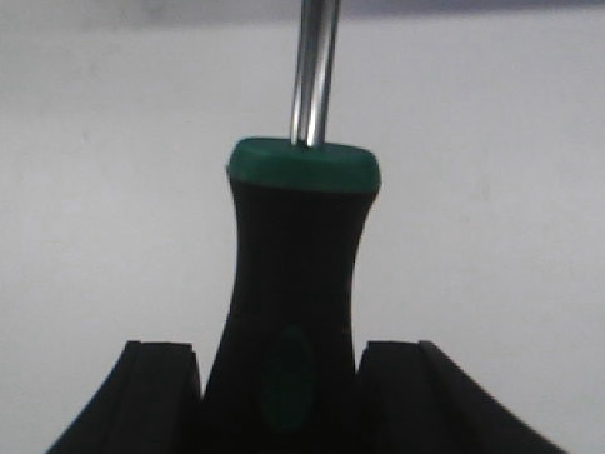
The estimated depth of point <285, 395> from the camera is 3.8 inches.
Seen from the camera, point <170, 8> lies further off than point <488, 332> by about 5.5 inches.
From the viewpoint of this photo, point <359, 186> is 3.9 inches away.
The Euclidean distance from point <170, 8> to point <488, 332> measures 14.7 inches.
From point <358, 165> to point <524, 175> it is 14.9 inches.
